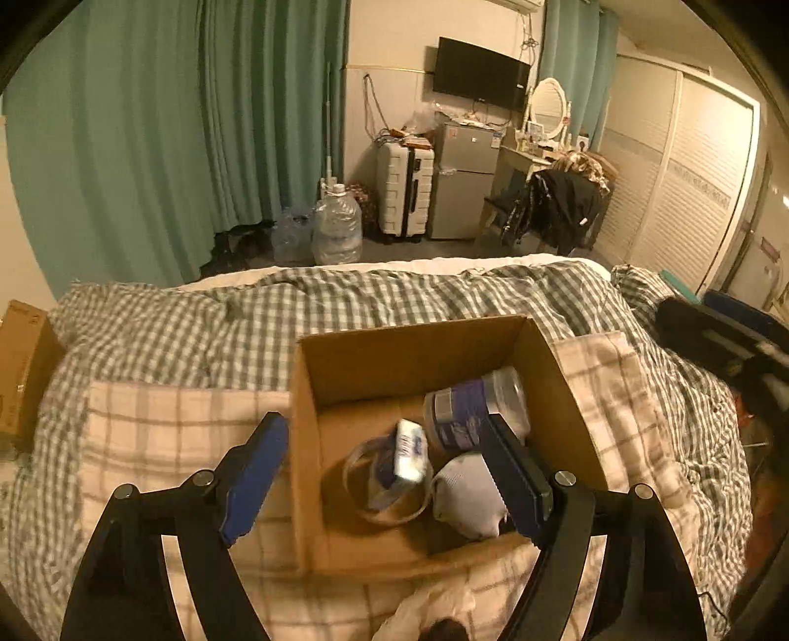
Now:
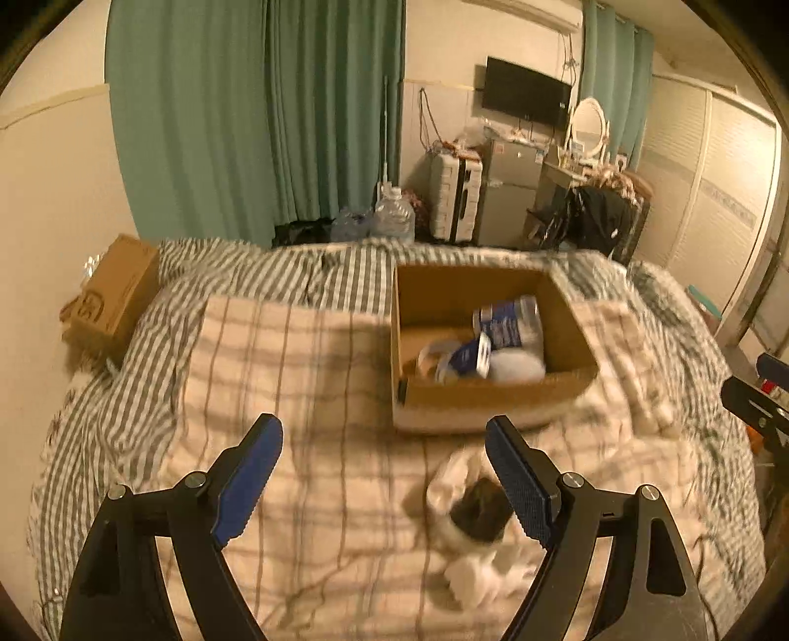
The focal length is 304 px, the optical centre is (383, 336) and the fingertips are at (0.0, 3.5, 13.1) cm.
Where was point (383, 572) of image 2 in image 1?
out of view
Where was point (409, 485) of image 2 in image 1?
[350, 631]
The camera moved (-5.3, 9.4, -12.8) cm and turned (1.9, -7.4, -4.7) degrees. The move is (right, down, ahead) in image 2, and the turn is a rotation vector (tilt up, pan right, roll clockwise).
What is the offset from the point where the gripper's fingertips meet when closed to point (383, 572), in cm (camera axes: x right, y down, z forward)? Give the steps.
Match in image 1: out of view, so can't triangulate
Depth by eye ≈ 21.1 cm
Right of the camera ≈ 0.0 cm
Down from the camera ≈ 21.2 cm
From the fingertips = (right, down, depth) − fingertips = (0.0, 21.2, 21.1) − (0.0, 3.5, 13.1) = (0.0, 17.7, 8.0) cm
Would the fingertips close on that exact spot? no
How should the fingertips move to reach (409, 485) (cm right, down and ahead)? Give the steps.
Match in image 1: (350, 631)
Lens distortion: too large to triangulate
Depth by eye ≈ 28.3 cm
Right of the camera ≈ 2.6 cm
Down from the camera ≈ 15.3 cm
From the fingertips = (right, down, depth) − fingertips = (2.6, 15.3, 28.3) − (0.0, 3.5, 13.1) = (2.6, 11.8, 15.2) cm
Would the fingertips close on that exact spot? no
